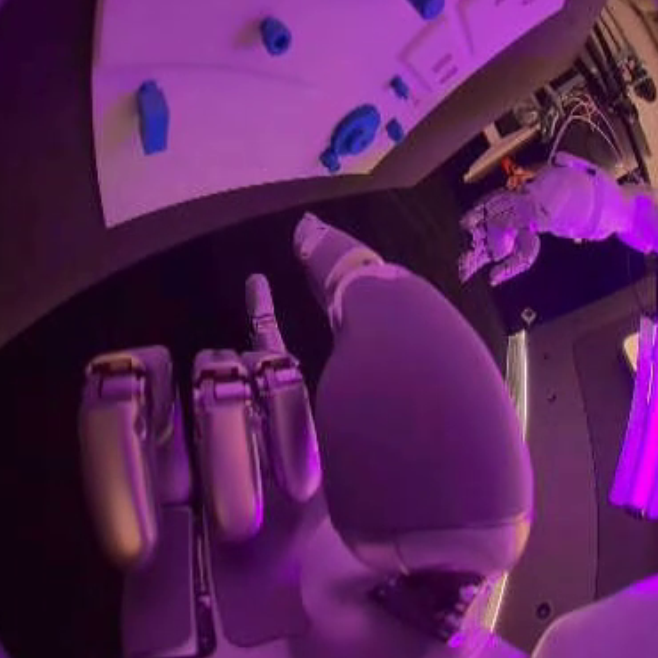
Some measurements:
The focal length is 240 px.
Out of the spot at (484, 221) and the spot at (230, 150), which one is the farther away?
spot at (484, 221)

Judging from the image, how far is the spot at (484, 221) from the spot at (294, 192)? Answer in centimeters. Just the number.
29.6

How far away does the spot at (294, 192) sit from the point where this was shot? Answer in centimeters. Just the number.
31.8

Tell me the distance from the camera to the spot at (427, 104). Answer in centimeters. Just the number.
25.7

